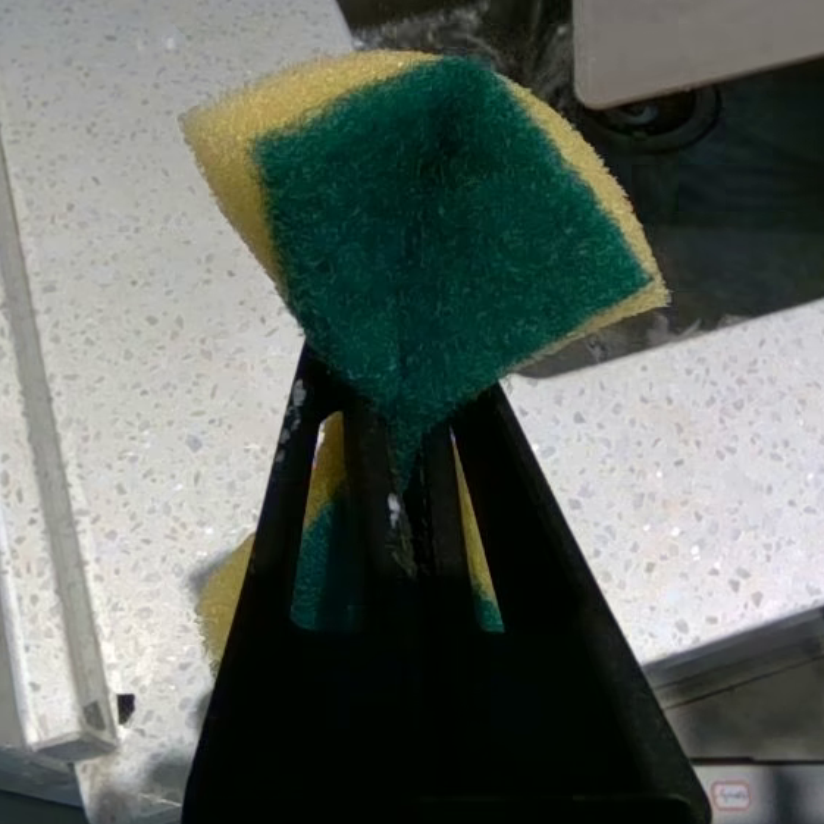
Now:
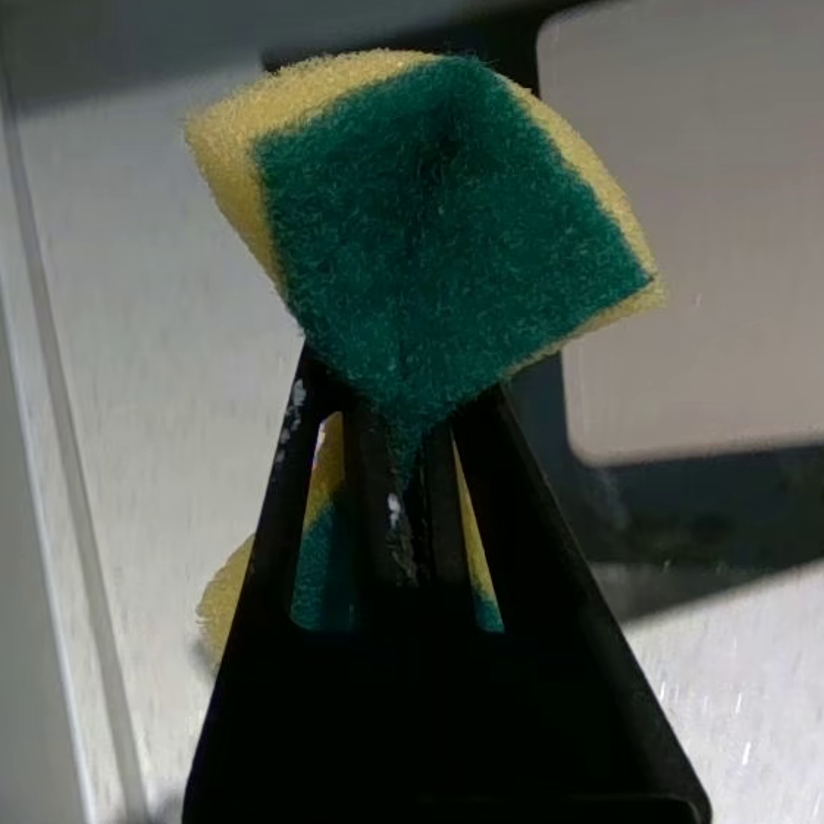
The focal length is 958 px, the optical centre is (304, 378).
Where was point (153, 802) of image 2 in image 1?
[84, 544]
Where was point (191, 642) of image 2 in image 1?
[135, 367]
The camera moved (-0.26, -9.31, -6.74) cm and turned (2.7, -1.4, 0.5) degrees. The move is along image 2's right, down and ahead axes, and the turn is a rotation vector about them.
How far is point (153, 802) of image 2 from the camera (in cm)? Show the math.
In image 1: (84, 544)
Lens distortion: small
With the camera's turn undone = (84, 544) rotated by (-2.7, 1.4, -0.5) degrees = (108, 592)
Disparity in y = 592 - 802 = -210 px
Pixels from centre = 592 - 378 = 214 px
Depth = (focal length * move down - pixels from centre * move ahead) / disparity = (958 * (-9.31) - 214 * (-6.74)) / (-210) = (-8918.98 - (-1442.36)) / (-210) = -7476.62 / (-210) = 35.6 cm
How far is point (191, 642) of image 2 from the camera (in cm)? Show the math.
In image 1: (135, 367)
Lens distortion: small
With the camera's turn undone = (135, 367) rotated by (-2.7, 1.4, -0.5) degrees = (159, 413)
Disparity in y = 413 - 642 = -229 px
Pixels from centre = 413 - 378 = 35 px
Depth = (focal length * move down - pixels from centre * move ahead) / disparity = (958 * (-9.31) - 35 * (-6.74)) / (-229) = (-8918.98 - (-235.9)) / (-229) = -8683.08 / (-229) = 37.9 cm
